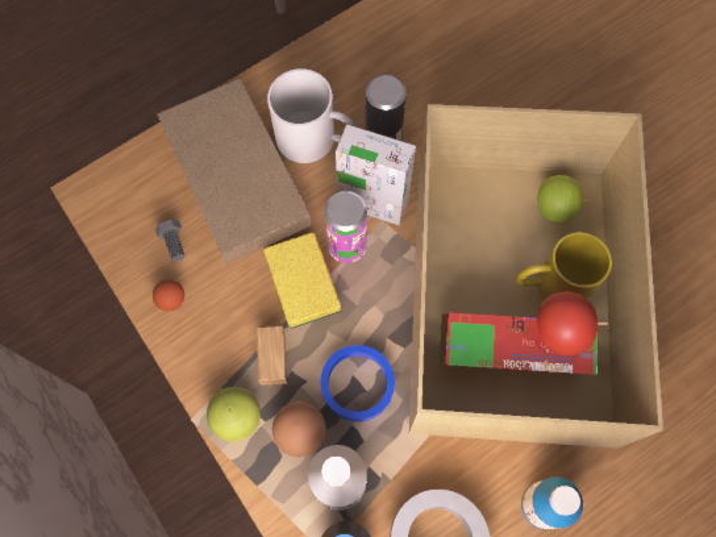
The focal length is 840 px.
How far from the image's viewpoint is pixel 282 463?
1.074m

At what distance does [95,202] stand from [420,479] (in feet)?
1.932

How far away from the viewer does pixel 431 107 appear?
1041 millimetres

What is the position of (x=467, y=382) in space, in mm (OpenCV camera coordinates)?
(141, 146, 1103)

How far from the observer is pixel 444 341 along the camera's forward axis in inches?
41.56

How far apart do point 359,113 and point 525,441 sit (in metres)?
0.512

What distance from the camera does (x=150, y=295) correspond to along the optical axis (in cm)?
114.3

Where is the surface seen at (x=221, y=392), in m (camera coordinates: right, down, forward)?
(-0.170, 0.154, 1.050)

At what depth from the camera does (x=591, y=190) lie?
118.7 cm

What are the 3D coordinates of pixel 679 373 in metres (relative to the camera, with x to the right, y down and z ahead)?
(0.413, 0.134, 1.110)

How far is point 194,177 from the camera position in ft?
3.781

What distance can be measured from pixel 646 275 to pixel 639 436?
181 mm

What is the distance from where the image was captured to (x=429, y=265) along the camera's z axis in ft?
3.782

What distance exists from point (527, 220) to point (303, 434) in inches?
16.86

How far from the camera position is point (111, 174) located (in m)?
1.200

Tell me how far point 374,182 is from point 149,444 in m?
1.197

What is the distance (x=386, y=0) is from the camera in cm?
129.1
